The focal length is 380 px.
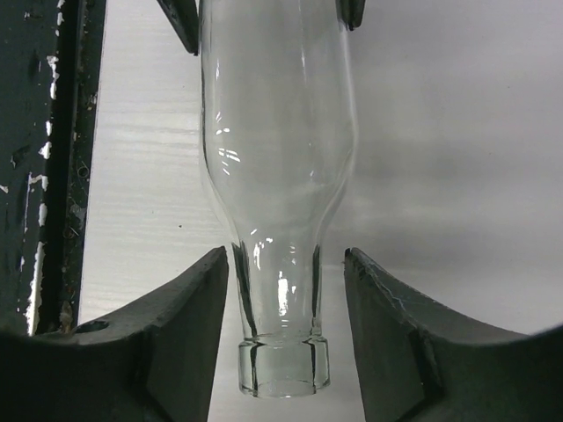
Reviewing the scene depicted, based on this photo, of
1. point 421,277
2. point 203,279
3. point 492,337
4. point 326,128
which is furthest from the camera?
point 421,277

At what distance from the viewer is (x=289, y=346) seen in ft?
0.36

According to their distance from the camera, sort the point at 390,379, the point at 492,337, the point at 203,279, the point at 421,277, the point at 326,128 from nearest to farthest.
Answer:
1. the point at 492,337
2. the point at 390,379
3. the point at 203,279
4. the point at 326,128
5. the point at 421,277

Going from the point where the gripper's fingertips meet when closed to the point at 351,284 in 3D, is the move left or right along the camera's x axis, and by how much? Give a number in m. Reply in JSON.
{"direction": "right", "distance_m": 0.023}

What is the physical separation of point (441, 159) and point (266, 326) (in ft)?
0.44

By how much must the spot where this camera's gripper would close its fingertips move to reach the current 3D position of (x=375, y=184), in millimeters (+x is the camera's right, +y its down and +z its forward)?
(47, -31, 45)

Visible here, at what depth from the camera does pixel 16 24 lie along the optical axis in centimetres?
21.0

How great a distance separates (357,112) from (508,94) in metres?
0.08

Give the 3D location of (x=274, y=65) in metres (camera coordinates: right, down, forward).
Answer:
(-0.002, -0.049, 0.128)

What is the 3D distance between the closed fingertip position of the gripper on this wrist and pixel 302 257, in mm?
27

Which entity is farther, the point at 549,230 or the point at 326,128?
the point at 549,230

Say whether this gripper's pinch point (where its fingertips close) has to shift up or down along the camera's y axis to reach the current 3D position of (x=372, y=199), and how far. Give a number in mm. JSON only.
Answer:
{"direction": "up", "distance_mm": 23}

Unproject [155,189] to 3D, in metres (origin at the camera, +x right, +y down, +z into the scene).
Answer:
(-0.065, -0.011, 0.199)

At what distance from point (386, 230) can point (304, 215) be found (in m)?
0.08

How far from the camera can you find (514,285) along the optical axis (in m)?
0.19

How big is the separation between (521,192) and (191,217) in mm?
170

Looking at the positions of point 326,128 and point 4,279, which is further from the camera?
point 4,279

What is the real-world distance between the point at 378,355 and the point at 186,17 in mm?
130

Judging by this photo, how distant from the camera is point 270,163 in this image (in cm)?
12.5

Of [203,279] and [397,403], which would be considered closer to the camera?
[397,403]

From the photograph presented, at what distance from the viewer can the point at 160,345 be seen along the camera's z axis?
0.07 metres

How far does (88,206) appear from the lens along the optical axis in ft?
0.65

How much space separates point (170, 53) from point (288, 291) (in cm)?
15.5

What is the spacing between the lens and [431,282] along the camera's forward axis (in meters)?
0.19

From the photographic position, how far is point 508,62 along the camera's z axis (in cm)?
20.0

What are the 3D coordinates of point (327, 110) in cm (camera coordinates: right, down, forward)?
(1.6, -3.4, 13.0)

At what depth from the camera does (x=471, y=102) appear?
198 millimetres
